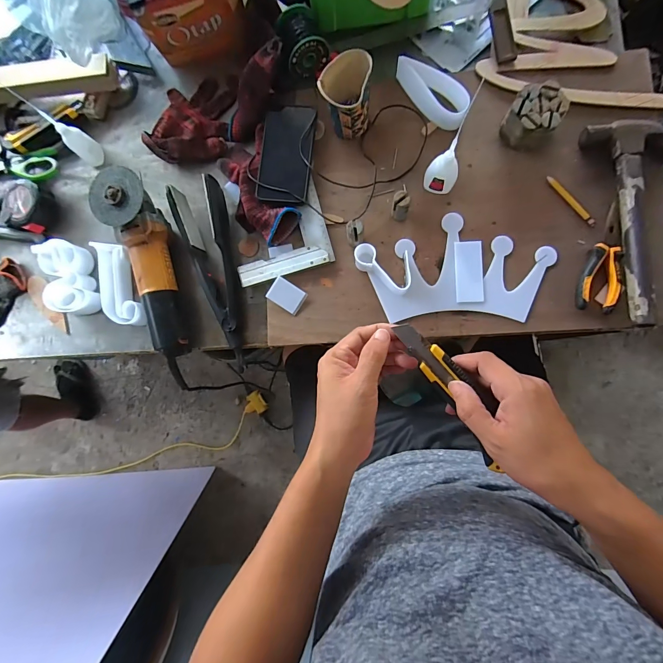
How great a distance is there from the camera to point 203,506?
1.128m

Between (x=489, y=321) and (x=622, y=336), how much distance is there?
3.281 ft

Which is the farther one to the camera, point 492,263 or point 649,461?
point 649,461

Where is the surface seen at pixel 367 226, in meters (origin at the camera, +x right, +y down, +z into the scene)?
(0.055, -0.163, 0.538)

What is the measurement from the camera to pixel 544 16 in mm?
557

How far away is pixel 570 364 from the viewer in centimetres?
119.8

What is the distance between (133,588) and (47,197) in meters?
0.896

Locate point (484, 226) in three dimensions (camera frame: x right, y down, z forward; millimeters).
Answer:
(232, -159, 529)

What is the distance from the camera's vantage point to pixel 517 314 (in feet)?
1.659

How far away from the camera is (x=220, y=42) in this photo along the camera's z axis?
0.589 metres

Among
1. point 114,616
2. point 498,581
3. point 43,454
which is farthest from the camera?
point 43,454

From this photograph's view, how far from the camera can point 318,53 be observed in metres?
0.557

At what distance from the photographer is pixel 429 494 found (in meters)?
0.373

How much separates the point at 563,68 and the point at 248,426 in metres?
1.245

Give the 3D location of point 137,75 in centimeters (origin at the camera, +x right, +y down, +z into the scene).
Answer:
(-35.5, -46.8, 63.6)

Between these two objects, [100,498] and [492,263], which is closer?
[492,263]

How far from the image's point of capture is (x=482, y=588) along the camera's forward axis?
10.67 inches

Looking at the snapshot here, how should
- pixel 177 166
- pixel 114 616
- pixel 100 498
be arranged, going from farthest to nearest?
pixel 100 498, pixel 114 616, pixel 177 166

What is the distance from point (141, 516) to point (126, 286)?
85.3cm

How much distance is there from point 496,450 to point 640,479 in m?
1.290

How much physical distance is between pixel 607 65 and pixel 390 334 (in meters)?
0.573

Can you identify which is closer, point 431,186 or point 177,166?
point 431,186

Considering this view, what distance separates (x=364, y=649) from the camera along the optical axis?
0.244 meters
